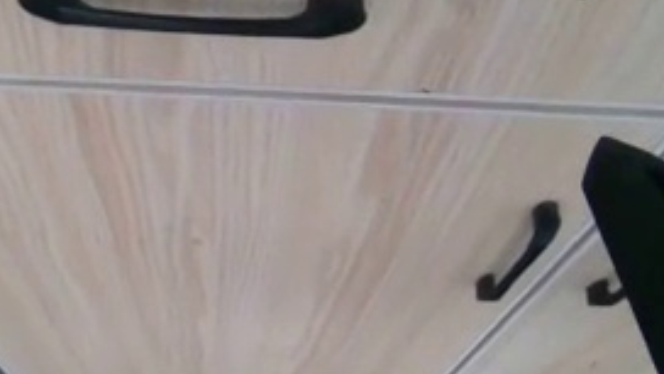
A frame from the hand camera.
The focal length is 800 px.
- point [316, 314] range from camera: 23.6 inches.
- point [81, 199] camera distance: 17.3 inches.
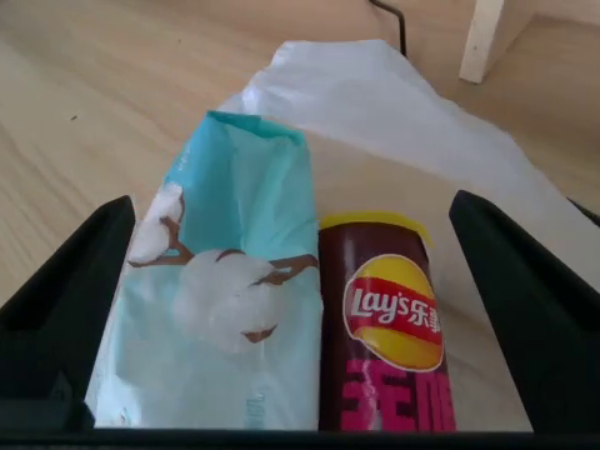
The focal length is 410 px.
- point [103, 198] range from camera: 11.7 inches.
- point [596, 140] camera distance: 11.9 inches.
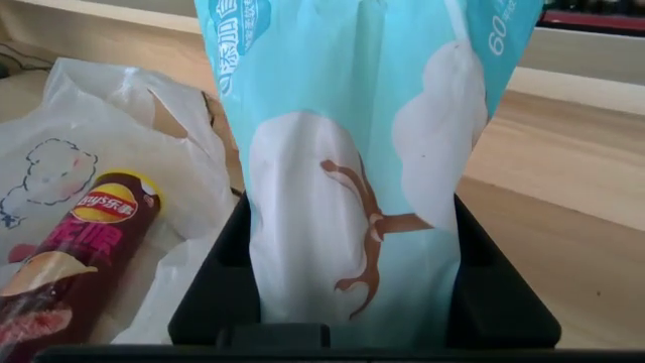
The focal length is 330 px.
- point [156, 173] range from camera: 12.8 inches.
- point [60, 69] camera distance: 11.4 inches.
